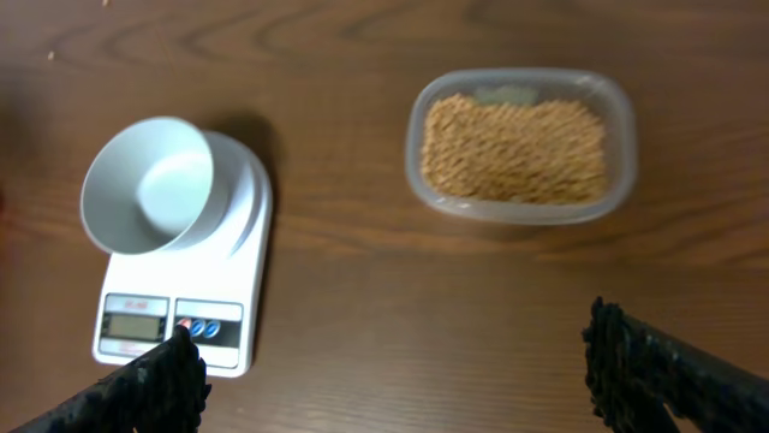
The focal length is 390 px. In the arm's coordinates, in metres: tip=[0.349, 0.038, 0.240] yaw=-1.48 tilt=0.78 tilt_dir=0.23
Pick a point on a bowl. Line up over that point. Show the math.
Bowl: at (543, 84)
Going straight down, the gripper lands at: (421, 356)
Offset right in the image ≈ 0.104 m
Offset up in the image ≈ 0.202 m
Image right, in the arm's axes = (cos(yaw), sin(yaw)) = (cos(-1.48), sin(-1.48)) = (0.091, -0.996)
Image up, in the arm's axes = (-sin(yaw), cos(yaw)) = (0.996, 0.091)
Move = offset right · image right + offset up · image up = 0.104 · (0.091, -0.996) + 0.202 · (0.996, 0.091) = (0.211, -0.085) m
Goal = tip + move = (0.349, 0.038) + (0.211, -0.085) = (0.560, -0.047) m
Length of the move = √(0.211² + (-0.085)²) = 0.227 m
Lined up before the move (within 0.02 m)? 0.227 ≥ 0.02, so no
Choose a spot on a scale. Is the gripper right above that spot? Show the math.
Scale: at (190, 288)
Going straight down, the gripper lands at: (421, 356)
Offset right in the image ≈ -0.204 m
Offset up in the image ≈ 0.055 m
Image right, in the arm's axes = (cos(yaw), sin(yaw)) = (cos(-1.48), sin(-1.48)) = (0.091, -0.996)
Image up, in the arm's axes = (-sin(yaw), cos(yaw)) = (0.996, 0.091)
Move = offset right · image right + offset up · image up = -0.204 · (0.091, -0.996) + 0.055 · (0.996, 0.091) = (0.036, 0.208) m
Goal = tip + move = (0.349, 0.038) + (0.036, 0.208) = (0.385, 0.246) m
Length of the move = √(0.036² + 0.208²) = 0.211 m
Lined up (within 0.02 m)? 0.211 ≥ 0.02, so no
